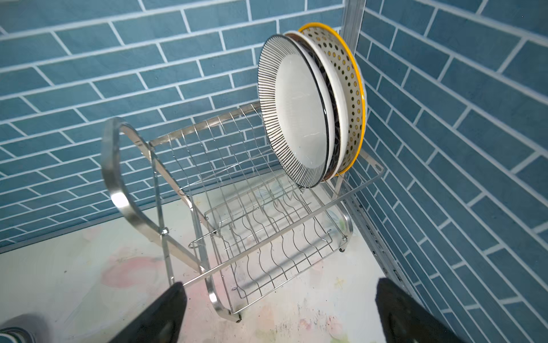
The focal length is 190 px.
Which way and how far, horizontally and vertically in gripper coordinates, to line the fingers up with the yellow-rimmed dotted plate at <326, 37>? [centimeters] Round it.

Right 6 centimeters, then up 12 centimeters.

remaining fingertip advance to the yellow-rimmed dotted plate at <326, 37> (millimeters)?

214 millimeters.

